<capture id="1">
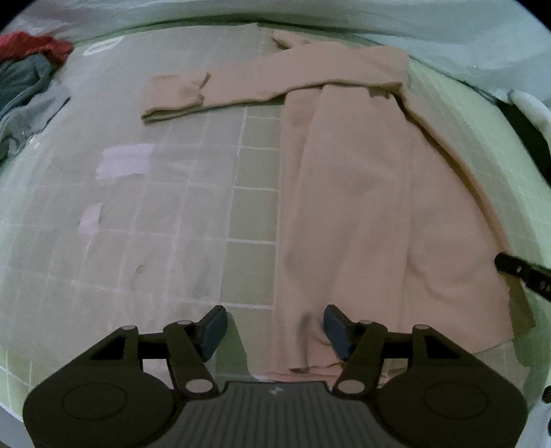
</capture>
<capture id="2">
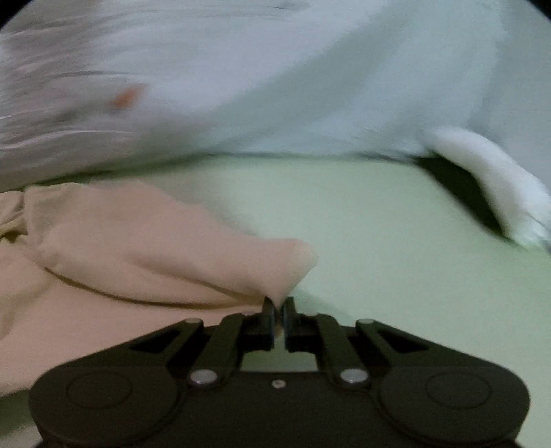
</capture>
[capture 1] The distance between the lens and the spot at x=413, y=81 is 33.7 centimetres.
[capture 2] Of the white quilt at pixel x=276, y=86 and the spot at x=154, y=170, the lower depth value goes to the white quilt at pixel x=276, y=86.
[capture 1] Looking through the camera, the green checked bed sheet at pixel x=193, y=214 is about 18.6 centimetres away.
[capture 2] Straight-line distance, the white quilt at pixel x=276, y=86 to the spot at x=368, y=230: 25.4 centimetres.
